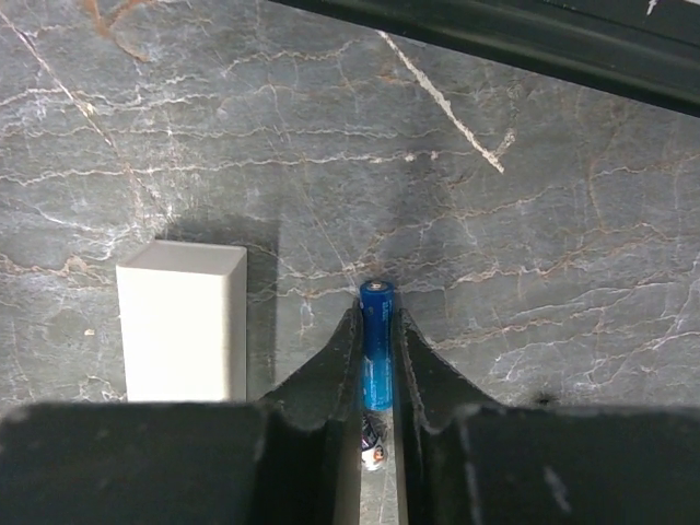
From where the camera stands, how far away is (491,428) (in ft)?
0.11

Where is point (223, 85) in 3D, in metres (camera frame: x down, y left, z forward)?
(-0.048, 0.034, 0.131)

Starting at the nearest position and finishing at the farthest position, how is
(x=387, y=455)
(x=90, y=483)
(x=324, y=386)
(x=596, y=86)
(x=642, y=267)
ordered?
(x=90, y=483), (x=324, y=386), (x=596, y=86), (x=642, y=267), (x=387, y=455)

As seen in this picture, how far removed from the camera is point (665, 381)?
16.1cm

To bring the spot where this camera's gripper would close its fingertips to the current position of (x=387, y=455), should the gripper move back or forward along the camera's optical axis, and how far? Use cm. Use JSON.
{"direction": "forward", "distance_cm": 2.2}

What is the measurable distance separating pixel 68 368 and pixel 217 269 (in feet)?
0.24

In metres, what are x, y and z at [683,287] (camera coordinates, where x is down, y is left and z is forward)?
(0.008, -0.111, 0.149)

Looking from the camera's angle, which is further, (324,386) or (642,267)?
(642,267)

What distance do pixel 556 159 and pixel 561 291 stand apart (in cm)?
4.3

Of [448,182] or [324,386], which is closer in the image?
[324,386]

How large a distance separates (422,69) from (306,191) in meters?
0.05

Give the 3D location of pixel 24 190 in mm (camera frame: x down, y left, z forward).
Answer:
(-20, 93, 141)

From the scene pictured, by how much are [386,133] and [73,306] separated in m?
0.11

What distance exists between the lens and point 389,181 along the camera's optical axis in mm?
139

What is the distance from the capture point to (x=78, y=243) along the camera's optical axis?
0.15 meters

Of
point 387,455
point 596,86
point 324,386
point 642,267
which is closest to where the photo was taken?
point 324,386

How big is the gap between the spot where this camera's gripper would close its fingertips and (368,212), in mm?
33

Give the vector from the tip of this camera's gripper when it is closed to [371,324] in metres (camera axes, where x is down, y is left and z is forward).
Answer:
(0.001, 0.003, -0.010)

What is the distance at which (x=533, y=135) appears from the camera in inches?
5.25

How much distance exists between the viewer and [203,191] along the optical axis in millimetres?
140

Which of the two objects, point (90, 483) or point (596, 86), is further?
point (596, 86)

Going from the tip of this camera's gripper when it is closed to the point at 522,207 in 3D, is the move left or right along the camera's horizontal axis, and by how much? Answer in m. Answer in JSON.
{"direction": "right", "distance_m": 0.043}

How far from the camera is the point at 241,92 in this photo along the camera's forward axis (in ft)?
0.43

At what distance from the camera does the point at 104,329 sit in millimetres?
156

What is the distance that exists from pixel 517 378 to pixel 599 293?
40mm

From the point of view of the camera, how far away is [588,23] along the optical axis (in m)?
0.09

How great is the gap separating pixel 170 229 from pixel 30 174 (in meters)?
0.04
